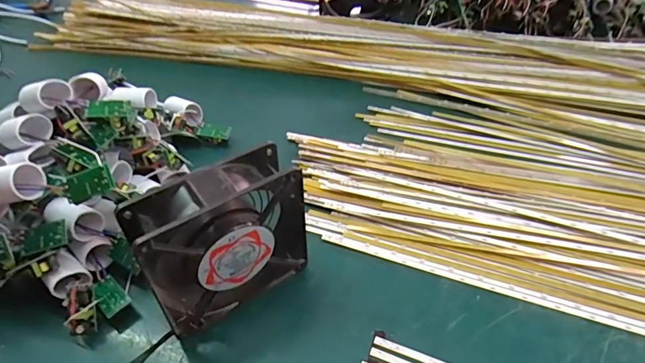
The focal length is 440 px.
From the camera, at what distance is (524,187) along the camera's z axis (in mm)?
431

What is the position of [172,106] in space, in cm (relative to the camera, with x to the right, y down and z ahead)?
(-17.7, -8.9, 51.4)

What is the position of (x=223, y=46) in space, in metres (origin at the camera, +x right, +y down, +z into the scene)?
(-0.145, -0.199, 0.640)

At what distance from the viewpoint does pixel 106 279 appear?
360mm

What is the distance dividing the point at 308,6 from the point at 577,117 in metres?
0.47

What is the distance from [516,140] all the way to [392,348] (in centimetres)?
30.2

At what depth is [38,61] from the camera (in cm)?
66.2

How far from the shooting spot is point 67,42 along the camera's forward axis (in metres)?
0.69

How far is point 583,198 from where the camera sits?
424mm

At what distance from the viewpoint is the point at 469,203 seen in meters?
0.42

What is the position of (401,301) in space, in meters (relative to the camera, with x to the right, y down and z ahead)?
(0.065, 0.098, 0.357)

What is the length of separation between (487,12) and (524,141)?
0.30 m

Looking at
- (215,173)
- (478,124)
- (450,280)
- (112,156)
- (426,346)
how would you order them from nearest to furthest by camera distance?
1. (215,173)
2. (426,346)
3. (450,280)
4. (112,156)
5. (478,124)

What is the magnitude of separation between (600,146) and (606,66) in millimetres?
148

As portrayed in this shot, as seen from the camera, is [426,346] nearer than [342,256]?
Yes

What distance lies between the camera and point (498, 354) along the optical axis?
0.33 meters

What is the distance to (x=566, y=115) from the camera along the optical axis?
534mm

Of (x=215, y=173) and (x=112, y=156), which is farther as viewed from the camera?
(x=112, y=156)

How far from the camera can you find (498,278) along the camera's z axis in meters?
0.37

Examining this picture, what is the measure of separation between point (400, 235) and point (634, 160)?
28.9cm

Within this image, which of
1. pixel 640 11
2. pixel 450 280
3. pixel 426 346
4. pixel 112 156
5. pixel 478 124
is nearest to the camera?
pixel 426 346

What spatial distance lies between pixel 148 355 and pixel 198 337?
39 mm

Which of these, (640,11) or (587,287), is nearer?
(587,287)
